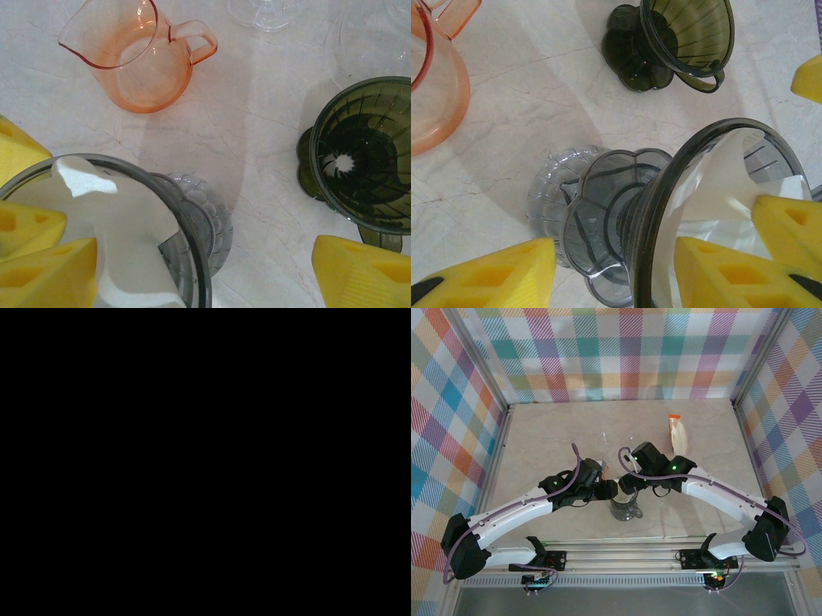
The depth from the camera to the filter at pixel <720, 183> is 84 millimetres.
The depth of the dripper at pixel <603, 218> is 141 millimetres.
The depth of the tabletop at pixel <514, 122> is 215 millimetres.
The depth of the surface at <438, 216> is 186 millimetres.
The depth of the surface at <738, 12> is 377 millimetres.
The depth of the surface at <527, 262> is 70 millimetres.
